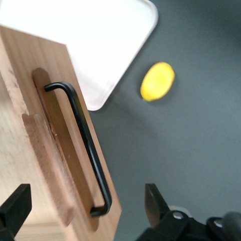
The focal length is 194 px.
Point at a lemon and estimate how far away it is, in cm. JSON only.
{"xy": [157, 80], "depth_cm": 38.4}
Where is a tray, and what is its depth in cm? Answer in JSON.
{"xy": [85, 35], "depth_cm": 44.6}
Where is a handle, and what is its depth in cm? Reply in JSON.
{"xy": [90, 145], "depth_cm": 20.3}
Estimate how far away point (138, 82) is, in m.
0.438
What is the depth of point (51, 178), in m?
0.190
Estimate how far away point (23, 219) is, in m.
0.129
